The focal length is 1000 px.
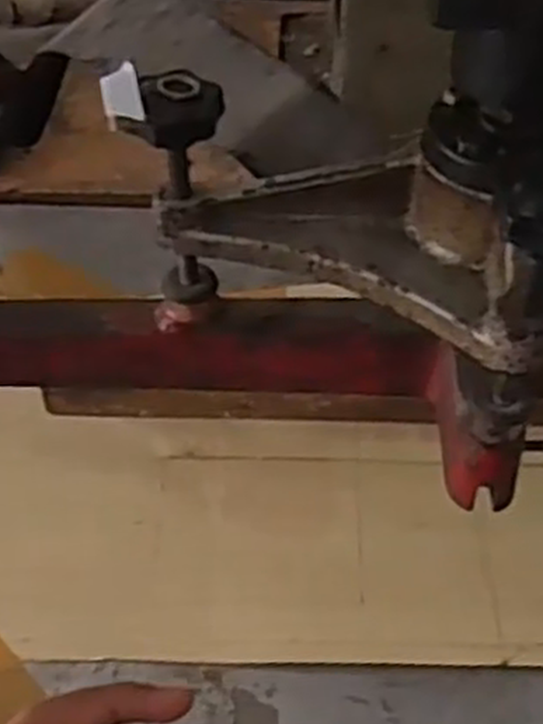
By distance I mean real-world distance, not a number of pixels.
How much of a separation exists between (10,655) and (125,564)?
0.063 m

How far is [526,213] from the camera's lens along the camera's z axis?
298 mm

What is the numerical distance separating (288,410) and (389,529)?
7.2cm

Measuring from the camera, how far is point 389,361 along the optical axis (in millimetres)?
443

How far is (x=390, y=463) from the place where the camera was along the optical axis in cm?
47.8

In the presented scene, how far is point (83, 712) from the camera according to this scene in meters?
0.312

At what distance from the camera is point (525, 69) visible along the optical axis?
32.2 centimetres

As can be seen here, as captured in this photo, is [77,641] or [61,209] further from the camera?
[61,209]

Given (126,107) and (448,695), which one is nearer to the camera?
(126,107)

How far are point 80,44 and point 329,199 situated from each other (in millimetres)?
178

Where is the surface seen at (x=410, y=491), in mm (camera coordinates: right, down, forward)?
(65, 61, 466)

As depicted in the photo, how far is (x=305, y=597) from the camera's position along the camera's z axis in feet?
1.413

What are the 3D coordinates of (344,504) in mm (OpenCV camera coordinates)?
(34, 67, 464)

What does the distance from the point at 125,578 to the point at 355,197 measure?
0.635 ft

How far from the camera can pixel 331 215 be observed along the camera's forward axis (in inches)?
14.98

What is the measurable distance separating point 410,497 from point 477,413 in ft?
0.368

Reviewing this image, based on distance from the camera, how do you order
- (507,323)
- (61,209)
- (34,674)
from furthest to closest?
(61,209), (34,674), (507,323)

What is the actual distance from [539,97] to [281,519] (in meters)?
0.223

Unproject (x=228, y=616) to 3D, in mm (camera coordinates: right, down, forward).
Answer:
(-19, 109, 424)

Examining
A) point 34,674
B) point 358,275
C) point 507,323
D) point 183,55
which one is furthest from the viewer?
point 183,55

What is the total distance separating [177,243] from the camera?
0.384 meters

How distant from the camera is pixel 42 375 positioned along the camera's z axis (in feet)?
1.451
